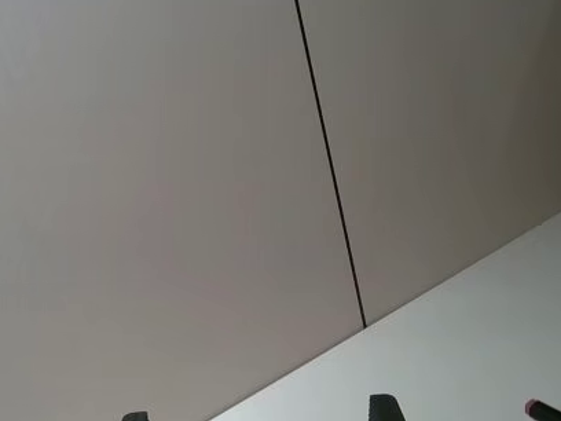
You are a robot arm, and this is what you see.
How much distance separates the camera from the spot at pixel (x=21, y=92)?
About 41.7 centimetres.
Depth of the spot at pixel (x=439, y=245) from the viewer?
The camera is 71.1 centimetres from the spot at pixel (x=439, y=245).
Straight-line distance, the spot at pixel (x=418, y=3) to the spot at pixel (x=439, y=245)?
29.2 centimetres
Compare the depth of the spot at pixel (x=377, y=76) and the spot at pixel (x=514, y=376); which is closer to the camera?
That would be the spot at pixel (x=514, y=376).
